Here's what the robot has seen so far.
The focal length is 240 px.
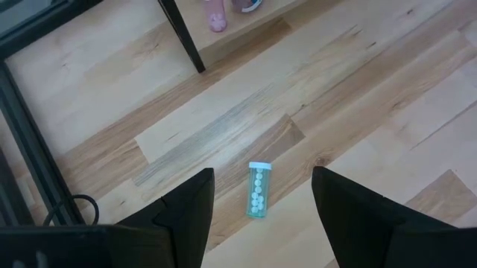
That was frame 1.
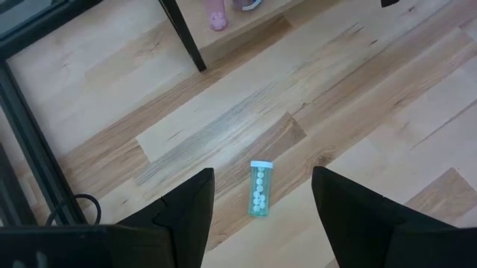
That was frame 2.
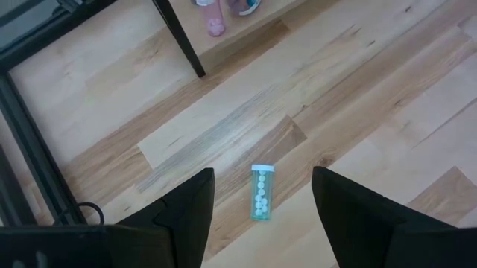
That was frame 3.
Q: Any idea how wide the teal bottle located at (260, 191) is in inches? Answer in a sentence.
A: The real width of the teal bottle located at (260, 191) is roughly 1.0 inches.
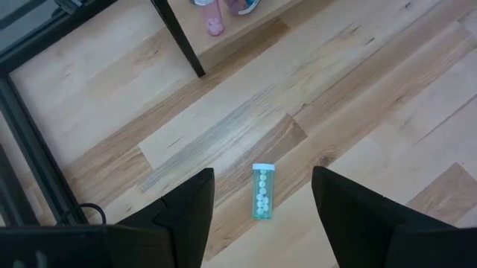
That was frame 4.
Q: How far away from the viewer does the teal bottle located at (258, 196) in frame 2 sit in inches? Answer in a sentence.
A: The estimated depth of the teal bottle located at (258, 196) in frame 2 from the camera is 11.2 inches.
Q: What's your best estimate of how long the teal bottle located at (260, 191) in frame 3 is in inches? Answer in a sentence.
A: Judging from the image, the teal bottle located at (260, 191) in frame 3 is about 2.6 inches long.
